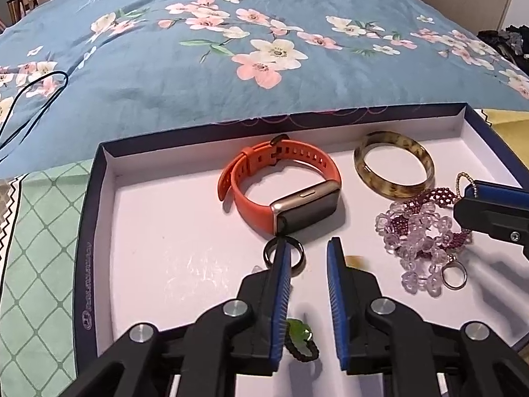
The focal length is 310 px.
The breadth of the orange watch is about 6.6 centimetres.
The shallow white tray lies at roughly 15.9 centimetres from the camera.
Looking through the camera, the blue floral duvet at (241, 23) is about 53.4 centimetres away.
